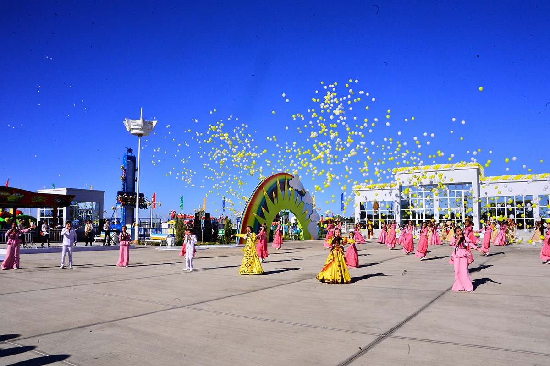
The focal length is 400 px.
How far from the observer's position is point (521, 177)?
138ft

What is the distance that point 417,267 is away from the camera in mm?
14516

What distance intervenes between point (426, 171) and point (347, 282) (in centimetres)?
3413

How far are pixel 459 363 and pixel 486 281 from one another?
7415 mm

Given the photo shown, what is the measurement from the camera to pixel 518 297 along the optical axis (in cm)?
834

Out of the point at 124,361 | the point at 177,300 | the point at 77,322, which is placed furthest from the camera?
the point at 177,300

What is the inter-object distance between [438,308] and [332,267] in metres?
3.44

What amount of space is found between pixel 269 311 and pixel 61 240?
29.5 m

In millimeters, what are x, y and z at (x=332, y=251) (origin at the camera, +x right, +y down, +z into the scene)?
(1539, 1813, 10641)

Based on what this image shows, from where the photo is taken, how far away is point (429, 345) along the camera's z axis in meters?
5.10

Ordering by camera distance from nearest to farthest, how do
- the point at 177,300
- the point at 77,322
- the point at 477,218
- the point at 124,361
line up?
1. the point at 124,361
2. the point at 77,322
3. the point at 177,300
4. the point at 477,218

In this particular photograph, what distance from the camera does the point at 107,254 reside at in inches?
797

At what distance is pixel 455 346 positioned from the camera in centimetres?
504

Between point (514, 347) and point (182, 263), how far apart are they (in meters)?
13.0

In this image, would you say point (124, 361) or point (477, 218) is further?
point (477, 218)

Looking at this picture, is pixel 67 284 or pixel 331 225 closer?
pixel 67 284

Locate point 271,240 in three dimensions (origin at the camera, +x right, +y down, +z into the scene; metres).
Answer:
(-0.29, 4.75, 33.25)

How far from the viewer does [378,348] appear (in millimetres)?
4988

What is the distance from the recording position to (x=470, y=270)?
43.3 ft

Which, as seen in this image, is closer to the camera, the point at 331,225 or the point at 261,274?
the point at 261,274

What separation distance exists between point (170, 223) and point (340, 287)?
81.7 ft

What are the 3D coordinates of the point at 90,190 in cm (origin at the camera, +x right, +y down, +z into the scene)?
(-2270, 96, 4944)

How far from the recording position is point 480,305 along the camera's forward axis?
24.9 feet
